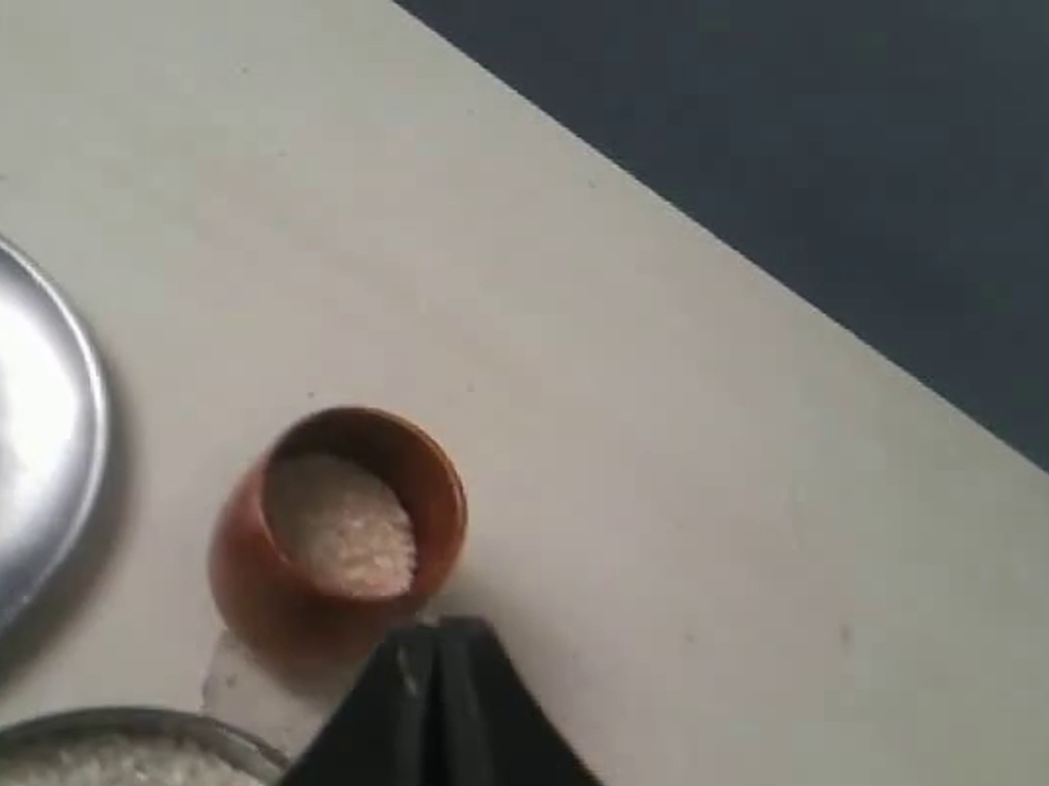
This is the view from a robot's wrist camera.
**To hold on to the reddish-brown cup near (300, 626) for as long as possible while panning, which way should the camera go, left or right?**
left

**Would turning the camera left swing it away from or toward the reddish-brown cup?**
toward

